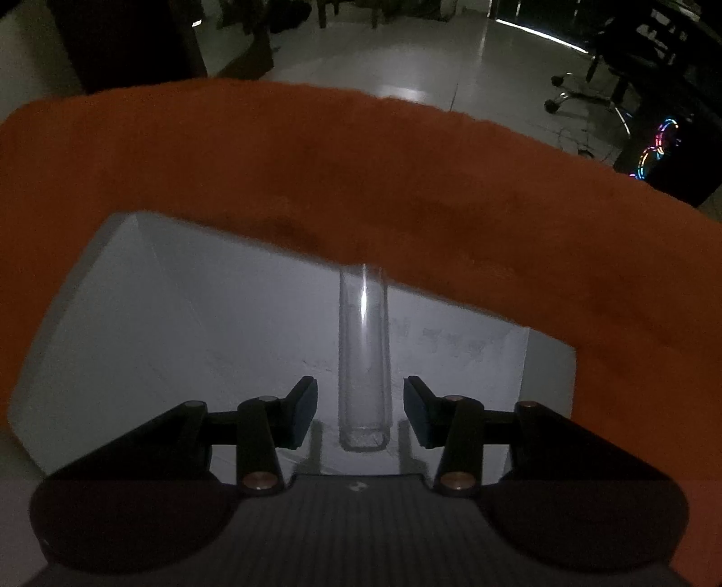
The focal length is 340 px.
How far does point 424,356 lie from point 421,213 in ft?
0.347

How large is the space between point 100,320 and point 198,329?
0.097m

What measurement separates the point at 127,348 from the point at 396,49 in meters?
1.692

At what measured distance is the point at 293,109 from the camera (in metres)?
0.290

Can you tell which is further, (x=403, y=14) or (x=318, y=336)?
(x=403, y=14)

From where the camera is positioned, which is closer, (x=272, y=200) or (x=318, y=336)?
(x=318, y=336)

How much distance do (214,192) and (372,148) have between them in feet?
0.453

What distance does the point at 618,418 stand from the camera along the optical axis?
0.549 ft

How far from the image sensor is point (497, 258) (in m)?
0.221

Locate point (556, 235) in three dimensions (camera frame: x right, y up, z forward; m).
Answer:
(0.150, 0.053, 0.224)

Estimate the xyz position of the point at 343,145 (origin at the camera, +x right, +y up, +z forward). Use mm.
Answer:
(-15, 135, 266)

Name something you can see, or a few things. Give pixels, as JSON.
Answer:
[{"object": "clear tube", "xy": [364, 361]}]

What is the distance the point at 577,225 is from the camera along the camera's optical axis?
0.226 meters

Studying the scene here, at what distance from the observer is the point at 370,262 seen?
0.222 m

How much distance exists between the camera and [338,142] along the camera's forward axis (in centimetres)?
26.8

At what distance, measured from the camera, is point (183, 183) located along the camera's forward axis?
0.262 metres

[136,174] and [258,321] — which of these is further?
[136,174]

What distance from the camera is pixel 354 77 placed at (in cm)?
113.1
